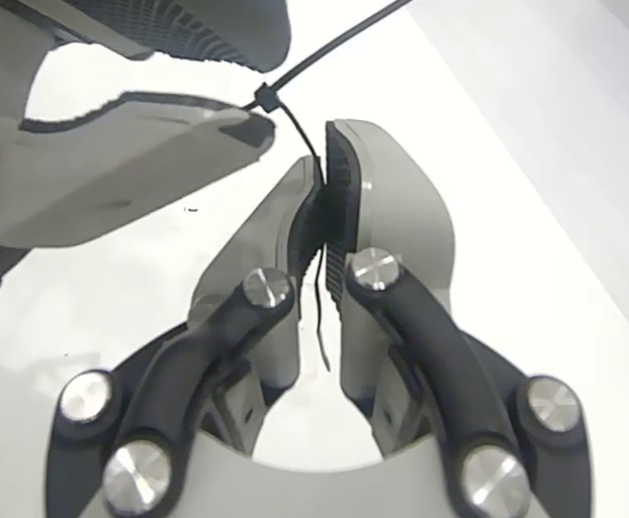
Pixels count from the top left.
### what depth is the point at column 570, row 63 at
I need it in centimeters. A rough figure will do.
201 centimeters

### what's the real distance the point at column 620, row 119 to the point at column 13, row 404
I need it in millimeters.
2254 millimeters

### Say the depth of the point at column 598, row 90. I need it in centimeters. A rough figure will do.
196 centimeters

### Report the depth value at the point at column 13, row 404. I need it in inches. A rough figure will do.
13 inches

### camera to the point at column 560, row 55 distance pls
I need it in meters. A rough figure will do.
2.02 meters

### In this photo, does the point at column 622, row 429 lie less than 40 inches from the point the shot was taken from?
yes

